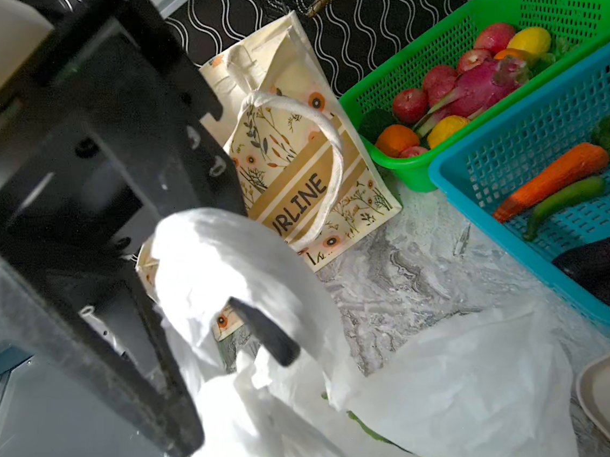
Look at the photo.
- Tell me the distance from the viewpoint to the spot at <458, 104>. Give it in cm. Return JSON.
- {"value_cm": 58.2}
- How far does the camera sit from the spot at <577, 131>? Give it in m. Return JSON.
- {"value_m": 0.513}
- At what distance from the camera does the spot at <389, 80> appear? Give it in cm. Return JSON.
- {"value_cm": 70.5}
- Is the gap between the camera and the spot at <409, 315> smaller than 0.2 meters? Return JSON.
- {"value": false}
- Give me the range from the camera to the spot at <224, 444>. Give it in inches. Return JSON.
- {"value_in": 3.2}
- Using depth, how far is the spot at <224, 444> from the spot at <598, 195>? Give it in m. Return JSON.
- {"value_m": 0.540}
